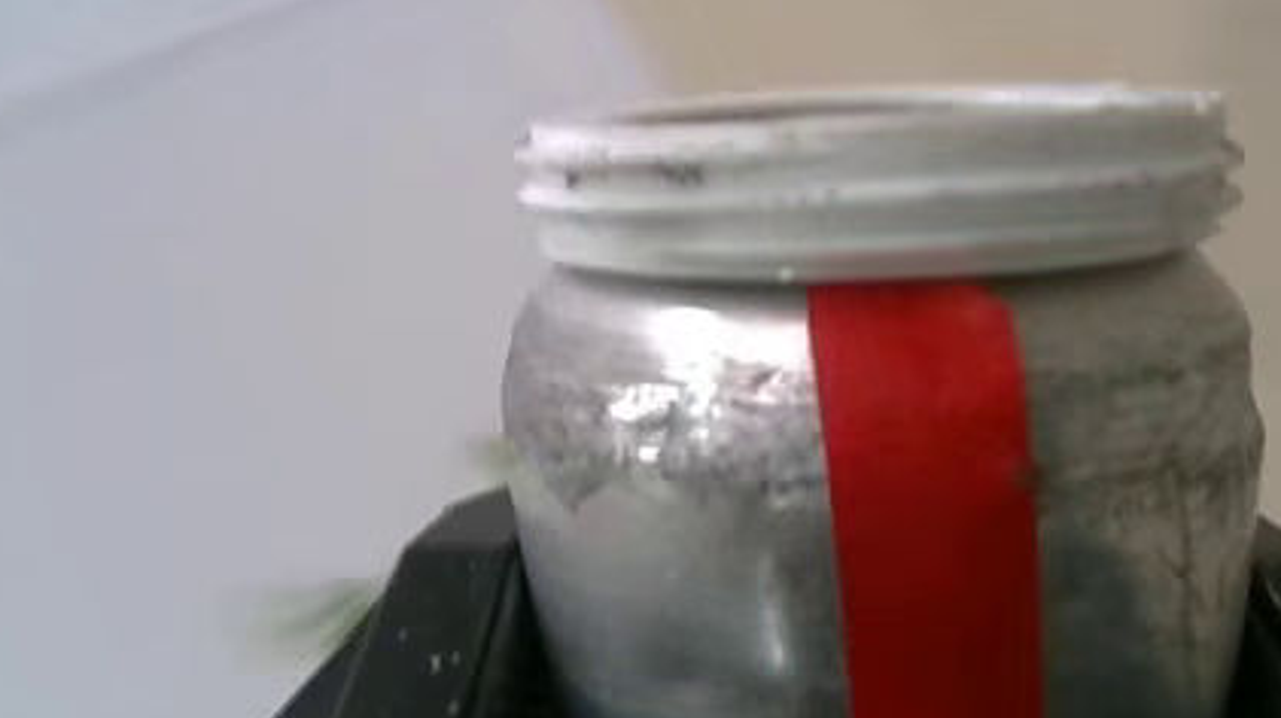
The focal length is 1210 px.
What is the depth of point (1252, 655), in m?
0.070
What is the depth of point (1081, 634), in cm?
6.1
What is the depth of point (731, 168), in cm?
6.0
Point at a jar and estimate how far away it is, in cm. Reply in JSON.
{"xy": [886, 707], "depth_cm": 6.0}
